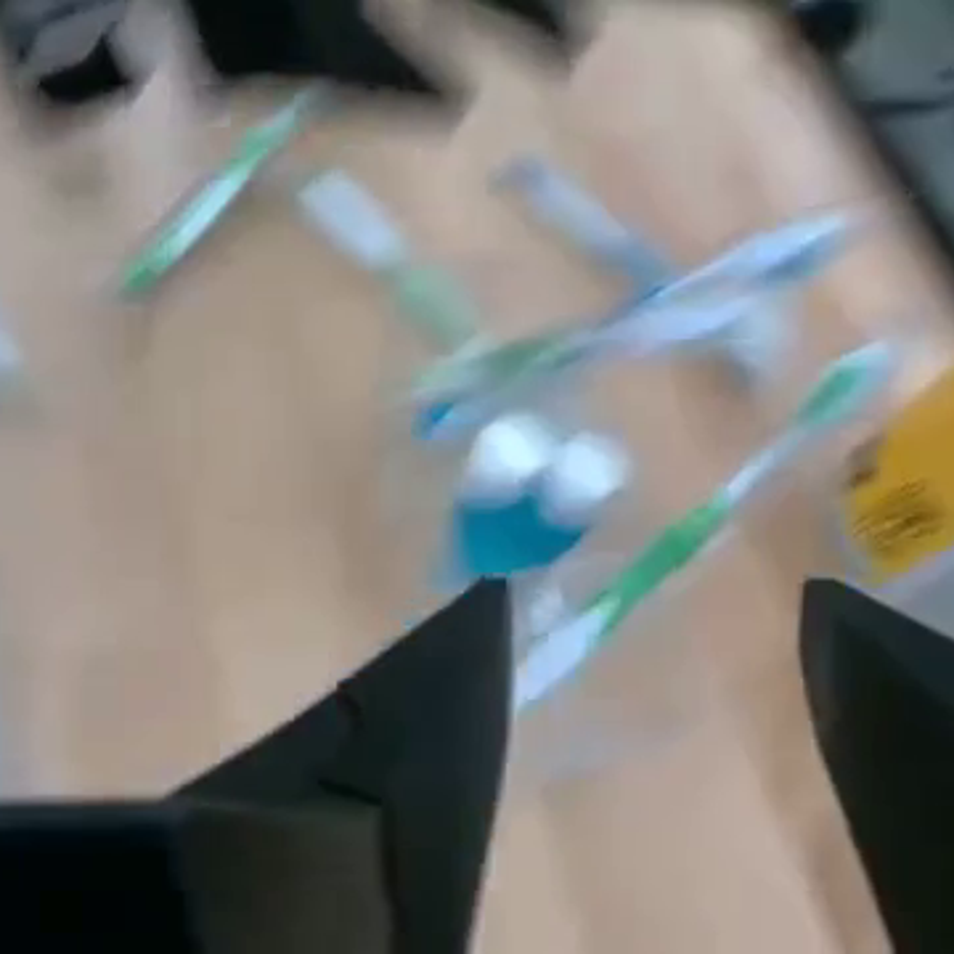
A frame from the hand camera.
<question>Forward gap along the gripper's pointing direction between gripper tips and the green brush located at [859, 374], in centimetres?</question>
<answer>15.0 centimetres.</answer>
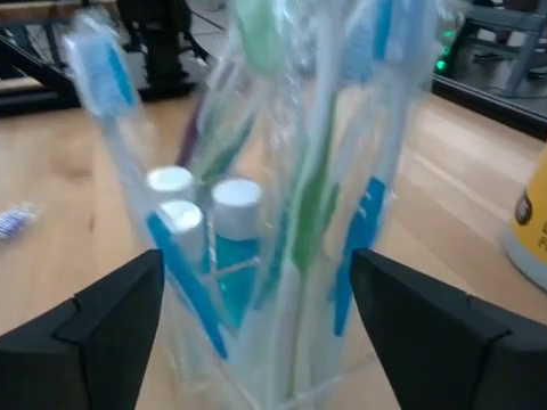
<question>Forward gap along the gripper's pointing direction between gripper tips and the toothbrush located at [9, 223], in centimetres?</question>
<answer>17.3 centimetres.</answer>
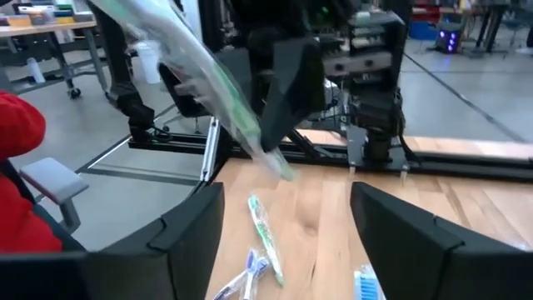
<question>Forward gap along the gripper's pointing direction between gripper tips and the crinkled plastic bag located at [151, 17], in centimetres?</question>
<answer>1.0 centimetres.</answer>
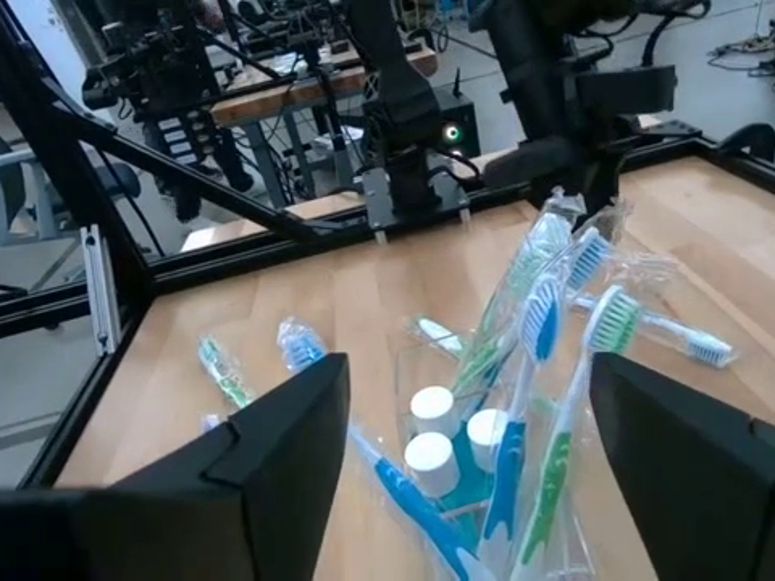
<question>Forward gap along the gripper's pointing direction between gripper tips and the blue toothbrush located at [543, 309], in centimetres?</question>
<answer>7.4 centimetres.</answer>
